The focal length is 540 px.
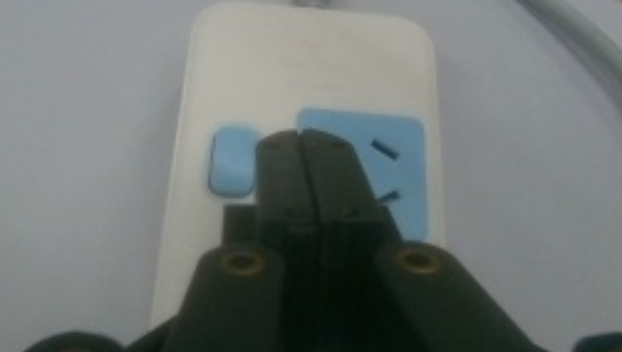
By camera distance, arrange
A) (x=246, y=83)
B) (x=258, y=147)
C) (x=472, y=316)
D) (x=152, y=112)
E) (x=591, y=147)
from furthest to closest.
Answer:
1. (x=591, y=147)
2. (x=152, y=112)
3. (x=246, y=83)
4. (x=258, y=147)
5. (x=472, y=316)

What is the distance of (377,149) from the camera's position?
145 mm

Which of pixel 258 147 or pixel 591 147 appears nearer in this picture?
pixel 258 147

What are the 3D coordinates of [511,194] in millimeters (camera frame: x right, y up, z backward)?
(64, -6, -182)

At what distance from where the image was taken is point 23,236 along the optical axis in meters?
0.152

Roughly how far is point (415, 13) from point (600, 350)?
15.7cm

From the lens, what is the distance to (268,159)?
0.335 feet

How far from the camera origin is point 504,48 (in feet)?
0.654

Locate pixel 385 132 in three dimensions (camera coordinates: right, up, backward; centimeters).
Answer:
(2.0, 1.2, -14.8)

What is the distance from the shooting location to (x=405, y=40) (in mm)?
159

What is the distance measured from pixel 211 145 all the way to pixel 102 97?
0.178ft

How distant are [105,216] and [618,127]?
174 millimetres

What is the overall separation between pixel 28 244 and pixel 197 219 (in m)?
0.058

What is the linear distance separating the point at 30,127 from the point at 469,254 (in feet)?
0.469

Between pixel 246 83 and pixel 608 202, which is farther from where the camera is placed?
pixel 608 202

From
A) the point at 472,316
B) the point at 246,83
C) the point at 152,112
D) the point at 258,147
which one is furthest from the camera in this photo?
the point at 152,112

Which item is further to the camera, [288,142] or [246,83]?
[246,83]

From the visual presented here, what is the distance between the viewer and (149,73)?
0.574 feet

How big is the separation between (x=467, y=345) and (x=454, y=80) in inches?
5.76

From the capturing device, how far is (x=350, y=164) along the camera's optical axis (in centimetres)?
9.7

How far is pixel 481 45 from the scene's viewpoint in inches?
7.81

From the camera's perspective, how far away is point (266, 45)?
0.498ft

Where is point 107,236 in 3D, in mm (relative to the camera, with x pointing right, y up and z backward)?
(-61, -18, -156)
